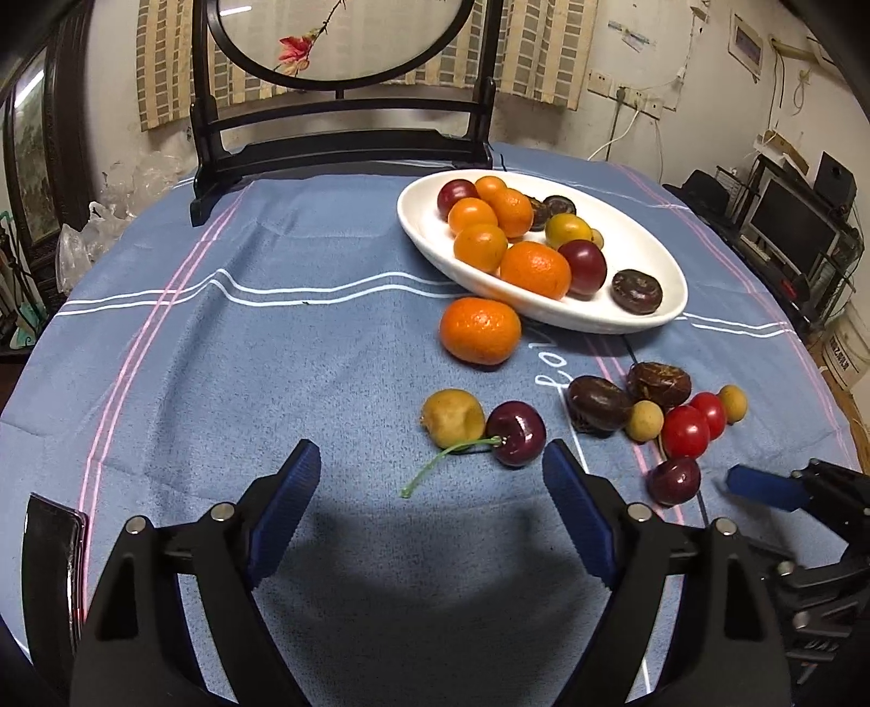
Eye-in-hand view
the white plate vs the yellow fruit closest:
yellow fruit
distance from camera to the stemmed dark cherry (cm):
13.7
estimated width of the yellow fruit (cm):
2.7
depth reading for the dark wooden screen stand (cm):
32.5
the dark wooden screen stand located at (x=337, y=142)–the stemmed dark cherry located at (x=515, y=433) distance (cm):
37.4
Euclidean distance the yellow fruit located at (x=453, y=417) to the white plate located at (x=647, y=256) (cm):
26.9
